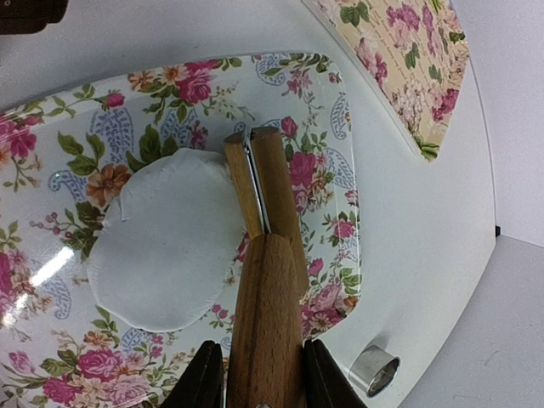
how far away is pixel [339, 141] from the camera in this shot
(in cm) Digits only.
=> 21.2
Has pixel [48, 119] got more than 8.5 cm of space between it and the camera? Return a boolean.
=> true
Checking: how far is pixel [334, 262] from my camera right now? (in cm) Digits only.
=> 23.7
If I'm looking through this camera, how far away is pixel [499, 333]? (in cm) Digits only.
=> 44.6
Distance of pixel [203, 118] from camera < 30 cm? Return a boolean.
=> true
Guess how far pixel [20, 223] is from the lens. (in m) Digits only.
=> 0.113
